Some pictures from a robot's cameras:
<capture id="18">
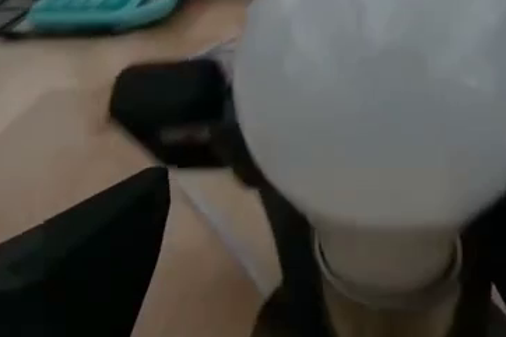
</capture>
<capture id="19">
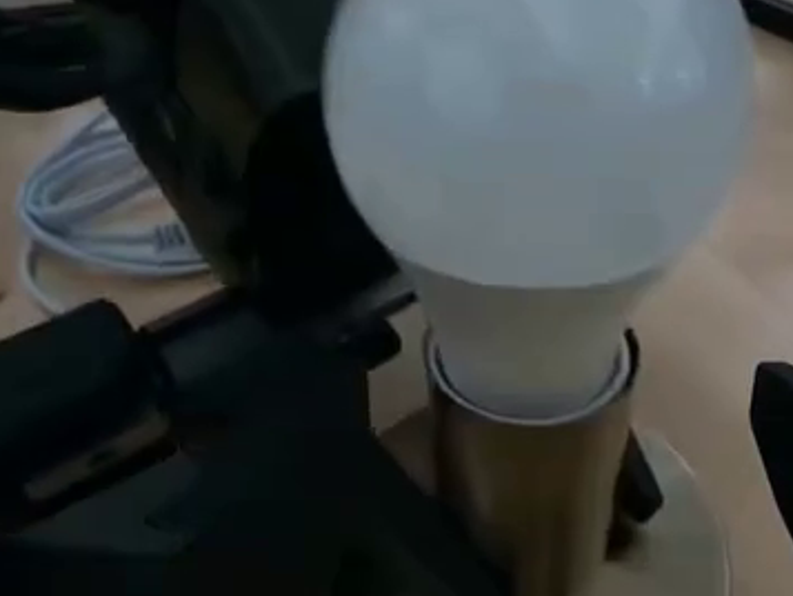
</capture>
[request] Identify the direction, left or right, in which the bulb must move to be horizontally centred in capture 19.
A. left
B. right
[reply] A
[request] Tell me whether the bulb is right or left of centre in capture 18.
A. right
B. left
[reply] A
